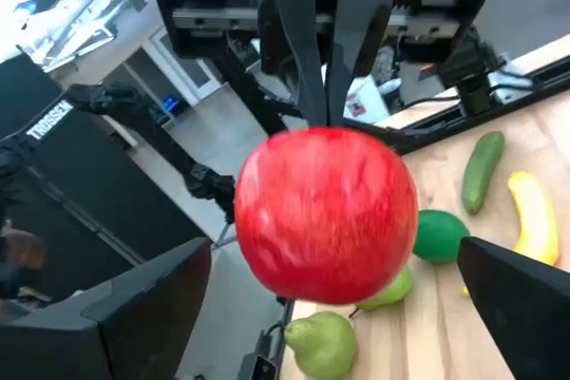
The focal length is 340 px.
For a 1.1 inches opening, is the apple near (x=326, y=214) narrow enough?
Nope
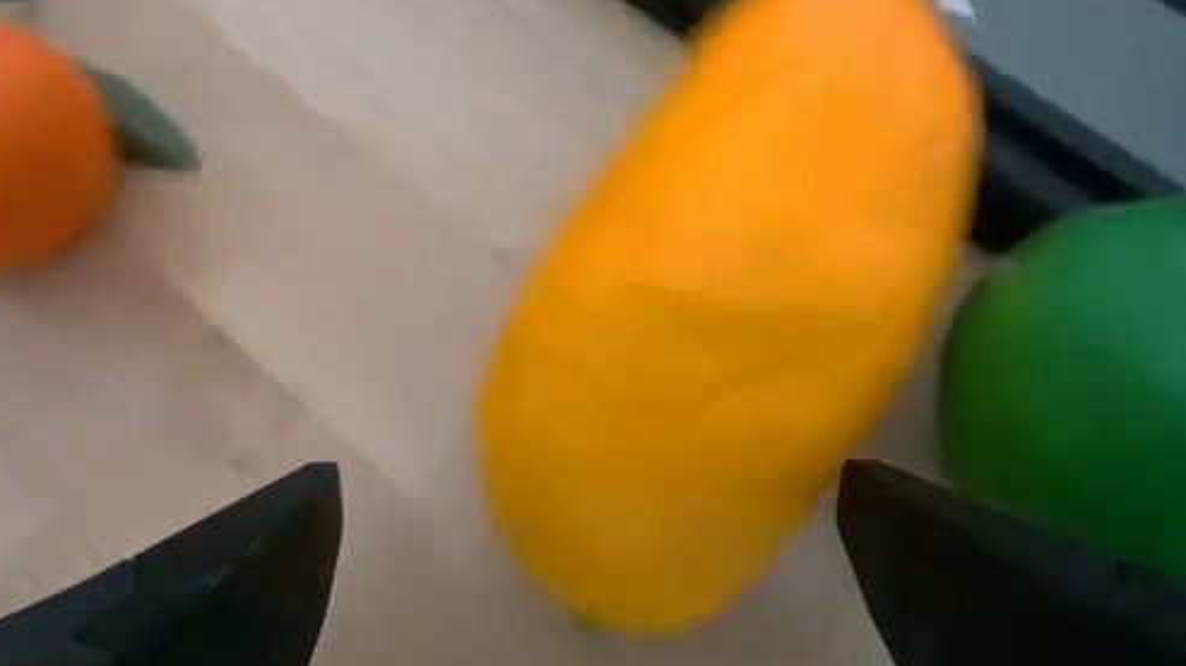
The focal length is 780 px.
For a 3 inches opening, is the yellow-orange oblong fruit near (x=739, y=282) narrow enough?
Yep
